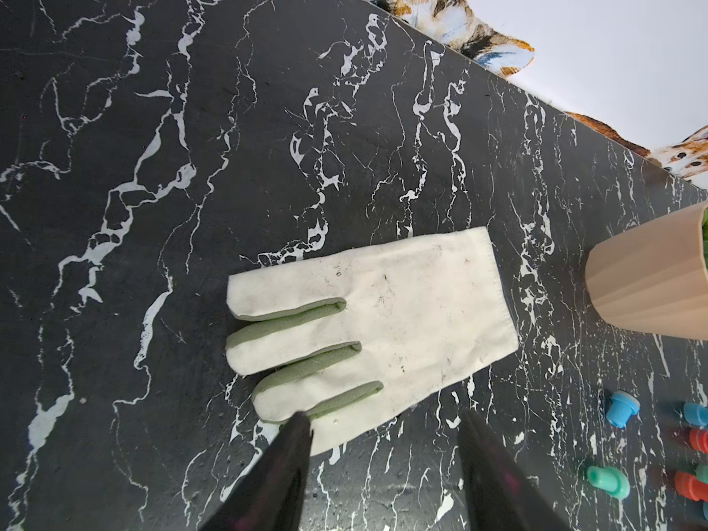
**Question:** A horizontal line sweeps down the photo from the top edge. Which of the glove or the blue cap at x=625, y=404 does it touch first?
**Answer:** the glove

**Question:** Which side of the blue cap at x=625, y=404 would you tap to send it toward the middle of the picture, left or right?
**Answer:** right

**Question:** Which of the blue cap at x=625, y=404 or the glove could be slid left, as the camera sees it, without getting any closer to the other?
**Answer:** the glove

